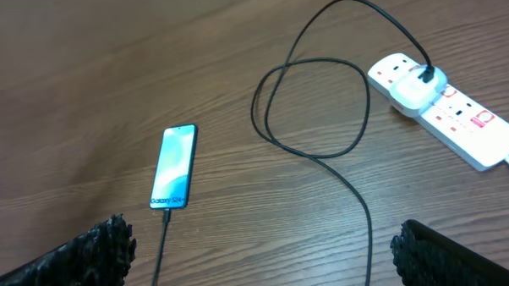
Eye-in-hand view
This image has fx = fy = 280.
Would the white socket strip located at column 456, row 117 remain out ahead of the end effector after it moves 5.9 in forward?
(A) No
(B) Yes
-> (B) Yes
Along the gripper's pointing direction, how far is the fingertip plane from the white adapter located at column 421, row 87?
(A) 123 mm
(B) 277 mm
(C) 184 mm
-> (B) 277 mm
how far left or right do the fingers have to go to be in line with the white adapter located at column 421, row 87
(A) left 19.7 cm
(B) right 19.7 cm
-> (B) right 19.7 cm
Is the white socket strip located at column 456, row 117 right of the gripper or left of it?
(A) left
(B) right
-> (B) right
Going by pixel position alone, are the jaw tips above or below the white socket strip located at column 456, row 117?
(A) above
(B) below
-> (B) below
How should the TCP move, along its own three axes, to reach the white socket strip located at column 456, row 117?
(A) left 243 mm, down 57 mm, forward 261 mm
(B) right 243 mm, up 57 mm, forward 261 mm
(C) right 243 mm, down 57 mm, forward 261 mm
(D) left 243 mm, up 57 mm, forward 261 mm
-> (C) right 243 mm, down 57 mm, forward 261 mm
